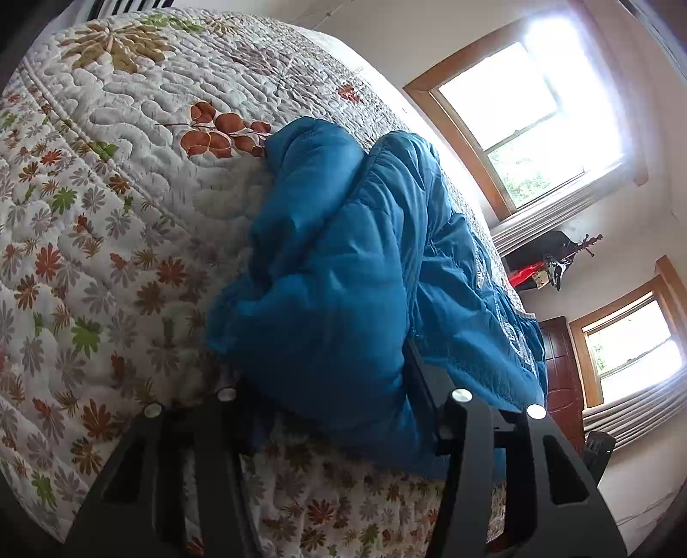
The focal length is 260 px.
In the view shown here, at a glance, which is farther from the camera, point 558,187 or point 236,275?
point 558,187

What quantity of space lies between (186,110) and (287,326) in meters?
0.163

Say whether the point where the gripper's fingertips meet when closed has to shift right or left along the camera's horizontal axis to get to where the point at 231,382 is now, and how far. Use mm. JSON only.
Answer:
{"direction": "left", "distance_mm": 43}

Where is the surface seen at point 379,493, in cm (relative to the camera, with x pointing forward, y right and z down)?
(10.8, 1.8, 11.4)

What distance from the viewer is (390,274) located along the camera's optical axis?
0.084 metres

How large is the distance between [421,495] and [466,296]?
0.444 ft

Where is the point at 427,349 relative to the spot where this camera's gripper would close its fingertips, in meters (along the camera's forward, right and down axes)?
(0.001, 0.044, 0.001)

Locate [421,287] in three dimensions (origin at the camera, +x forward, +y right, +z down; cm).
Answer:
(14.2, 4.2, 0.3)

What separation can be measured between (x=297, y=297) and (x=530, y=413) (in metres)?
0.081

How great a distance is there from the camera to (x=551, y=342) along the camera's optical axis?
2046 millimetres

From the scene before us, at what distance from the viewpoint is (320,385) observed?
0.074 metres

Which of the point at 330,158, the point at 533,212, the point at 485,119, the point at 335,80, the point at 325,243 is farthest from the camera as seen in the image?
the point at 533,212

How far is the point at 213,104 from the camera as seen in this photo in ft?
0.465

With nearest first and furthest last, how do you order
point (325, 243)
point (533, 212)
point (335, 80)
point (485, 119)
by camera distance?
point (325, 243), point (335, 80), point (485, 119), point (533, 212)

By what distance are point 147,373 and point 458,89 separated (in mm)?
2252

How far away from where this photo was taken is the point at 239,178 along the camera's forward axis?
0.442 feet

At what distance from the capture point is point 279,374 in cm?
7.2

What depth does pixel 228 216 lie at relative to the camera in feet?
0.393

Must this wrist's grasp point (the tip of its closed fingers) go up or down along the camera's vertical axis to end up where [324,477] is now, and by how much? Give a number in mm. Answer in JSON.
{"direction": "down", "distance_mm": 53}

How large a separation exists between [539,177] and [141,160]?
266.9 cm

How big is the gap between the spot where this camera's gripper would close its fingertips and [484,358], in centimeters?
8.5

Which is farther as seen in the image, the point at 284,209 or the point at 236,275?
the point at 236,275

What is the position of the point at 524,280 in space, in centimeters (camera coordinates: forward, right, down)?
(227.0, 185.1, -2.1)

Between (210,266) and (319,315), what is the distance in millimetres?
64

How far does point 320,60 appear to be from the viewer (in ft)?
1.239

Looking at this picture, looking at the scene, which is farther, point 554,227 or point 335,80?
point 554,227

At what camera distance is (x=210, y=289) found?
0.099 metres
